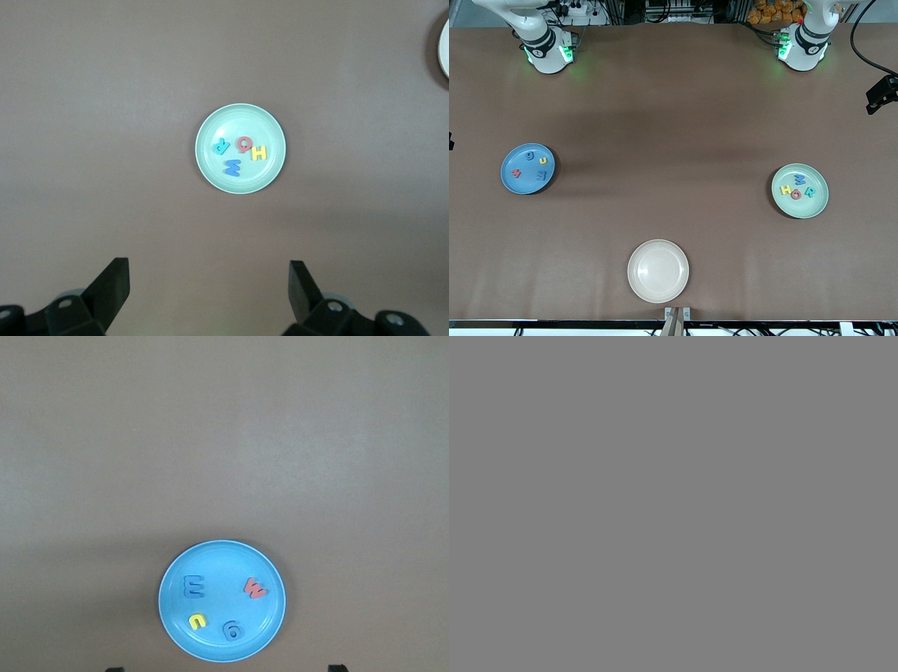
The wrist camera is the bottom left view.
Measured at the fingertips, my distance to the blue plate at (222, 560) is 15.1 inches.
